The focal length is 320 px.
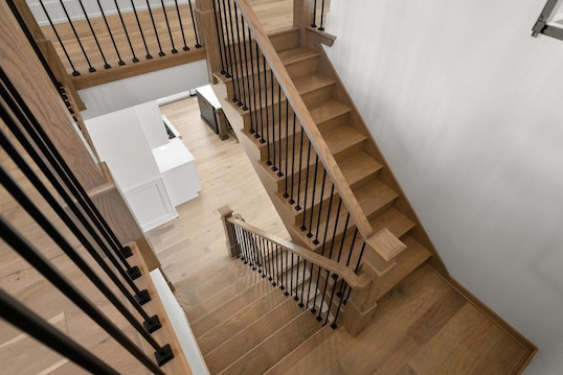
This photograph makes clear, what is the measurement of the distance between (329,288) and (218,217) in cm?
300

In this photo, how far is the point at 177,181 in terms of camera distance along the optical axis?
536 cm

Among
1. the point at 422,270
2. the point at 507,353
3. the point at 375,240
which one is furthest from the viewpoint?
the point at 422,270

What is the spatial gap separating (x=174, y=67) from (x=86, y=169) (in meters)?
1.49

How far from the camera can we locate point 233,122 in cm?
273

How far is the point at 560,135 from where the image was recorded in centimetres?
171

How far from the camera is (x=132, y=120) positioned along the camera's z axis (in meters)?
3.78

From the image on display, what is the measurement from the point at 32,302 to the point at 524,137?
8.39 ft

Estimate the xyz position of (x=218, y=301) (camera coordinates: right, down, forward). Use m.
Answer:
(-0.67, 1.21, 3.44)

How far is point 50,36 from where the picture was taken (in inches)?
125

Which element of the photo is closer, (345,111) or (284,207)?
(284,207)

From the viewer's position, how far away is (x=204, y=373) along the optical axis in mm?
1980

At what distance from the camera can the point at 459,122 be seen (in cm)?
221

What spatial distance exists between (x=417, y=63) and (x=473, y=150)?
0.77 metres

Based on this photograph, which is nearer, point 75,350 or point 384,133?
point 75,350

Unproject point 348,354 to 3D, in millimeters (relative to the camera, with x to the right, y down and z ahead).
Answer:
(487, 1201, 2319)

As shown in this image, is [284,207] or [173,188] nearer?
[284,207]

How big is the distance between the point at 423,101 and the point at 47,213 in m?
2.49

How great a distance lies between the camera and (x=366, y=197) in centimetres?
297

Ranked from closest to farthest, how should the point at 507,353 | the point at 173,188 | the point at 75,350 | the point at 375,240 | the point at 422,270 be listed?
the point at 75,350, the point at 375,240, the point at 507,353, the point at 422,270, the point at 173,188

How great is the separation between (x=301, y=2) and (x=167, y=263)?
151 inches

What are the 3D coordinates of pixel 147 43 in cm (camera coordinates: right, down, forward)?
(-120, -130, 280)

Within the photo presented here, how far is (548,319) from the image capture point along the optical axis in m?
2.12
